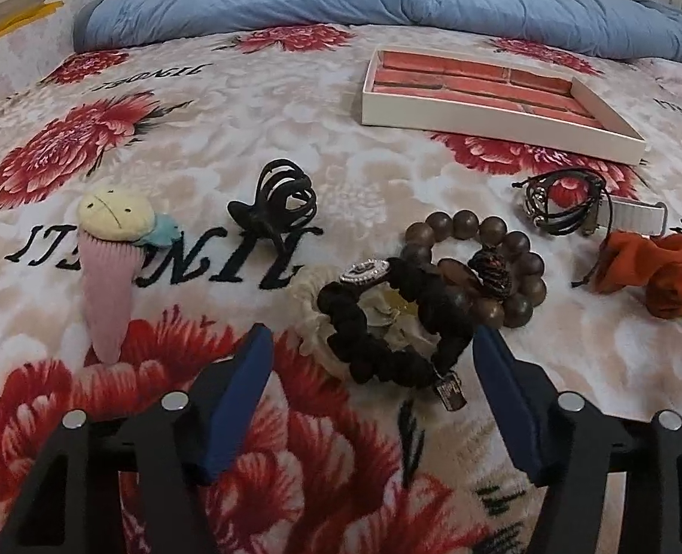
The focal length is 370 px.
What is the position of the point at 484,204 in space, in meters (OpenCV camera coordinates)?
(0.109, -0.054, 0.264)

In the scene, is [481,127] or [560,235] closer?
[560,235]

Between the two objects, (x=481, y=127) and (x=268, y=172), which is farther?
(x=481, y=127)

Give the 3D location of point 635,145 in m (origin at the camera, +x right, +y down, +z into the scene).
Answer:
(0.328, -0.138, 0.296)

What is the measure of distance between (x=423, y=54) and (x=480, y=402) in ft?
1.667

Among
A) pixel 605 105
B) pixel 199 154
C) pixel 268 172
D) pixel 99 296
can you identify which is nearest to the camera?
pixel 99 296

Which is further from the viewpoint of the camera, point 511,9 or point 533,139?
point 511,9

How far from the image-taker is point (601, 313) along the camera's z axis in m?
0.185

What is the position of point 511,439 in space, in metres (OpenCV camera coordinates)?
(0.038, 0.039, 0.073)

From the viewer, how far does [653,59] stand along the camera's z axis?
0.641m

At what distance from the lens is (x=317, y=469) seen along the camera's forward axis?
13.5cm

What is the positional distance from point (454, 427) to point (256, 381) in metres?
0.094

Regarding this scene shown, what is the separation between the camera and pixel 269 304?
198 mm

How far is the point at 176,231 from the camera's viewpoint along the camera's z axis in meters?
0.237

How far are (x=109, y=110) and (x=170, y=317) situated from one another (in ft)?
1.323

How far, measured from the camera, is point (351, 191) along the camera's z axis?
0.273 metres

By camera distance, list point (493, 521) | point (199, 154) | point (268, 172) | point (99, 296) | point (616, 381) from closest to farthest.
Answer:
point (493, 521), point (616, 381), point (99, 296), point (268, 172), point (199, 154)

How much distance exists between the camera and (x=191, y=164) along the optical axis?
299mm

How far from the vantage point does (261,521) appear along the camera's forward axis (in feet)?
0.387

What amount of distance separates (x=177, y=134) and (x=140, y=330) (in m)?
0.241

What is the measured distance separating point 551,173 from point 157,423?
30.0 cm

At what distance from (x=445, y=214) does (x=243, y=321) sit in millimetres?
144

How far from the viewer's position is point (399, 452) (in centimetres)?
14.2
